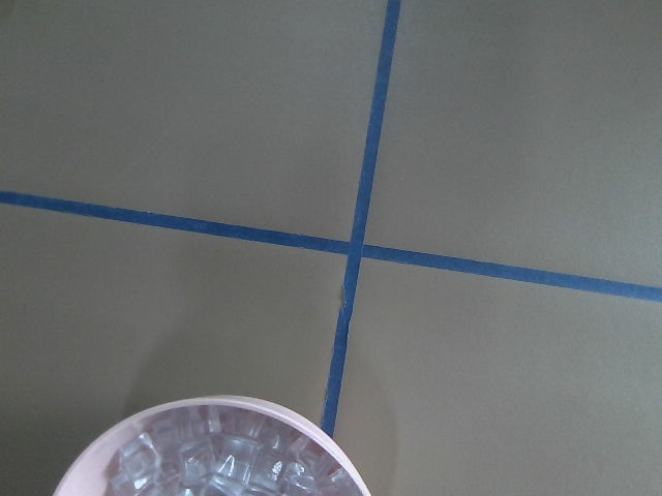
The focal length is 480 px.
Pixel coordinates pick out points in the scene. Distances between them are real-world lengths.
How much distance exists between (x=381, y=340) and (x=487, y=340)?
78 millimetres

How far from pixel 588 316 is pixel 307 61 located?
285 mm

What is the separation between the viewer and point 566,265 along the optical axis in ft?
1.155

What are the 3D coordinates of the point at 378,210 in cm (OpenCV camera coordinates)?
(3.5, -2.7, 36.2)

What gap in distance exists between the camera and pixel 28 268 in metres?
0.377

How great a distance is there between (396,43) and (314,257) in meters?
0.176

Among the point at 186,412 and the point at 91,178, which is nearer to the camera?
the point at 186,412

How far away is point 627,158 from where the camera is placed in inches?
13.89

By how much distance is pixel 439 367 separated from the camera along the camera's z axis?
0.354 m

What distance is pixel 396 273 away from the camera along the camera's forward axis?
0.359m

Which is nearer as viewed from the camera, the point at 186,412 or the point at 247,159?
the point at 186,412

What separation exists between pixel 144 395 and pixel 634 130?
1.375 ft

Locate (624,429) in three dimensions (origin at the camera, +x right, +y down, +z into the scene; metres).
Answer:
(0.211, 0.132, 0.344)

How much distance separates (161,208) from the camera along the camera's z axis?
14.66 inches

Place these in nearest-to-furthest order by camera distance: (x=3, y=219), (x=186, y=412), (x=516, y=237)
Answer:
1. (x=186, y=412)
2. (x=516, y=237)
3. (x=3, y=219)

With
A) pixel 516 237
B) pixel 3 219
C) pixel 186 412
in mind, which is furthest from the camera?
pixel 3 219

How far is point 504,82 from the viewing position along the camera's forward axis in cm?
36.1

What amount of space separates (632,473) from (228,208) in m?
0.355

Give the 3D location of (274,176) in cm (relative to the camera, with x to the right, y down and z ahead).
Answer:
(-4.4, -5.4, 36.8)

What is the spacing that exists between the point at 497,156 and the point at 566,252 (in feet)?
0.287

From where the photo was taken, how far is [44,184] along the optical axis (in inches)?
14.92

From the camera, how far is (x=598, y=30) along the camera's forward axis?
359mm

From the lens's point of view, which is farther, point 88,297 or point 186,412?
point 88,297
